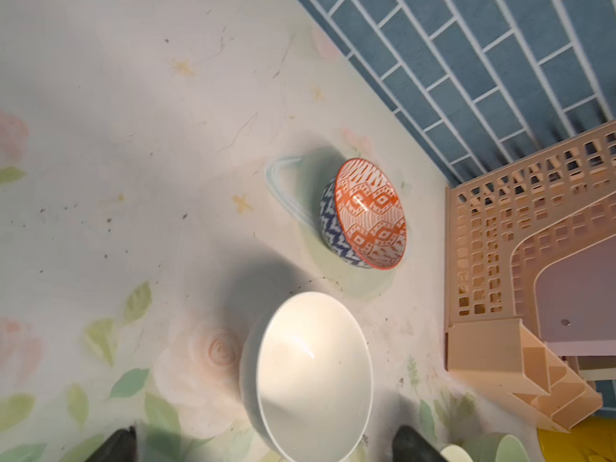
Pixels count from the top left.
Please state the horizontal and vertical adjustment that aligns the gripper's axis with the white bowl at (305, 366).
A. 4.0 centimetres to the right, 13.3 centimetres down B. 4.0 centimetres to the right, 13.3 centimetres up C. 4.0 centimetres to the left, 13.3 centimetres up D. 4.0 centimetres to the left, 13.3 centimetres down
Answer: A. 4.0 centimetres to the right, 13.3 centimetres down
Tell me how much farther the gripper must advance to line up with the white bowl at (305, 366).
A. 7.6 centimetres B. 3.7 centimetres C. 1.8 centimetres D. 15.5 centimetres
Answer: D. 15.5 centimetres
